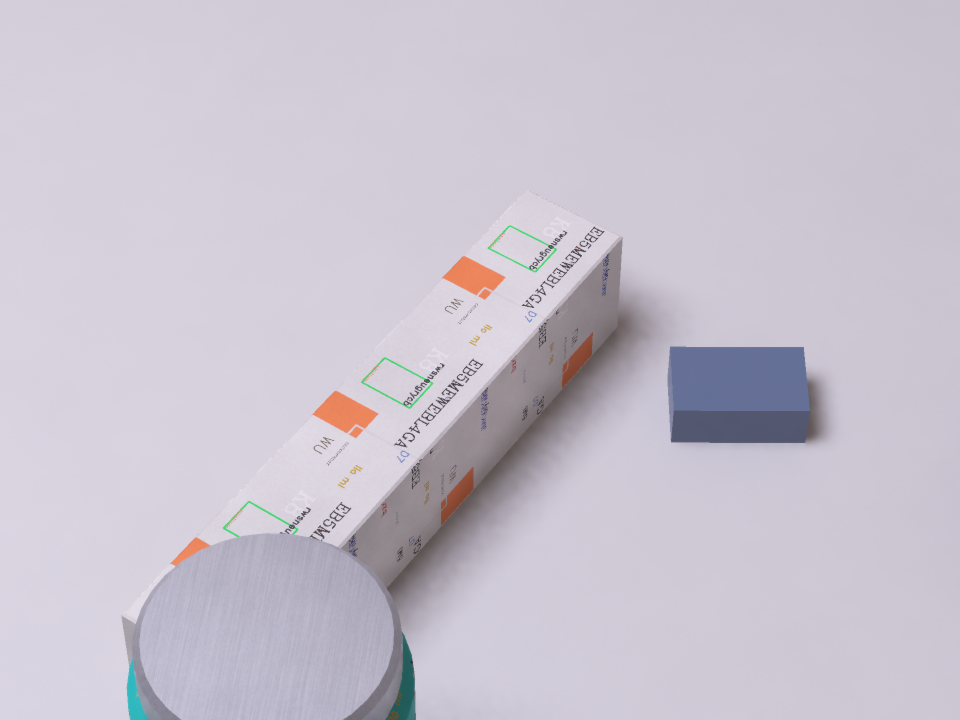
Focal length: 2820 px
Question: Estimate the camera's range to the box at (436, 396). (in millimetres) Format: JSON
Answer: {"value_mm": 844}

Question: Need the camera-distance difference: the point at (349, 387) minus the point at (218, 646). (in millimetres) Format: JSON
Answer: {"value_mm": 143}

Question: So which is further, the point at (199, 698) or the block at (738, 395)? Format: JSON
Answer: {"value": "block at (738, 395)"}

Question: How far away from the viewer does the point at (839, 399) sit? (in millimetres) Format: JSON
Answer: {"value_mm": 902}

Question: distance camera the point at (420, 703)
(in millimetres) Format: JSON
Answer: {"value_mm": 825}

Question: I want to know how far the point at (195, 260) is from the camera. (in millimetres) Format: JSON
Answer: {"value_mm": 940}

